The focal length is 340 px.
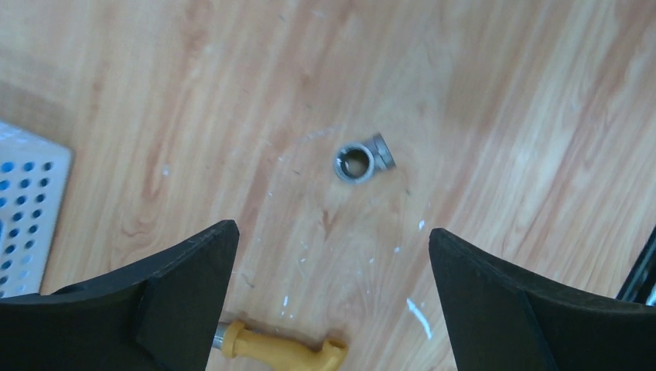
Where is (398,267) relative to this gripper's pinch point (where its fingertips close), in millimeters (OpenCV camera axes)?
(49, 42, 105)

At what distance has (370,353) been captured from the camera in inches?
10.33

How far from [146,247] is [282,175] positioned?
0.476ft

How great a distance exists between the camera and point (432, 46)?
239 millimetres

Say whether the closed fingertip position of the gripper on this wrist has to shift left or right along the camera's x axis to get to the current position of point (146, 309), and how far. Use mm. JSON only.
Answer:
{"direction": "left", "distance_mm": 43}

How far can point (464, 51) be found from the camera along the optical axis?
0.23 m

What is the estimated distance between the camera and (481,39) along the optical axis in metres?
0.23

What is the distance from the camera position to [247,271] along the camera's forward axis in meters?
0.28

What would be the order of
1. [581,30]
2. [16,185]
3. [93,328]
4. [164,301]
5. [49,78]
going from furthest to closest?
[49,78] → [16,185] → [581,30] → [164,301] → [93,328]

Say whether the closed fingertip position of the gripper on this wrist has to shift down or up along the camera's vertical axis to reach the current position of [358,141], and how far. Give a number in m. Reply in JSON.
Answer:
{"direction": "up", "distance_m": 0.055}

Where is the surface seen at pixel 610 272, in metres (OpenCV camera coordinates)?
(0.189, 0.057, 0.225)

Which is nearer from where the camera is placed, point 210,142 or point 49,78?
point 210,142

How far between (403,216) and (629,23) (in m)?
0.19

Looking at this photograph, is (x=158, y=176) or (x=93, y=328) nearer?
(x=93, y=328)

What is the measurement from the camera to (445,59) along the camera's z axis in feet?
0.78

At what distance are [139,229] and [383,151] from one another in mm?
226

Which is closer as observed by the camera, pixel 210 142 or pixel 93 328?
pixel 93 328

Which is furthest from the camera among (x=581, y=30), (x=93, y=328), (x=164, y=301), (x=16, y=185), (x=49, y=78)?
(x=49, y=78)

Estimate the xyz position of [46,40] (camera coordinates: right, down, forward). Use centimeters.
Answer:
(-26.5, -13.6, 30.3)

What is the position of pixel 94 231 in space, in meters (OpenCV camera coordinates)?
(-0.222, 0.040, 0.306)

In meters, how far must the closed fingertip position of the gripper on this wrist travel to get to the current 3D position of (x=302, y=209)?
0.12

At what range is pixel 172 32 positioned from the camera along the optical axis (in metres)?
0.28

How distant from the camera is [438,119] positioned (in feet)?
0.79

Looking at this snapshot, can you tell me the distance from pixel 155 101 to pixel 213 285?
8.93 inches

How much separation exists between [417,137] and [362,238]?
0.283ft

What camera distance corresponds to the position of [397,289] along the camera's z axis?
0.26 metres

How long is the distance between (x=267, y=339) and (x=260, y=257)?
65 millimetres
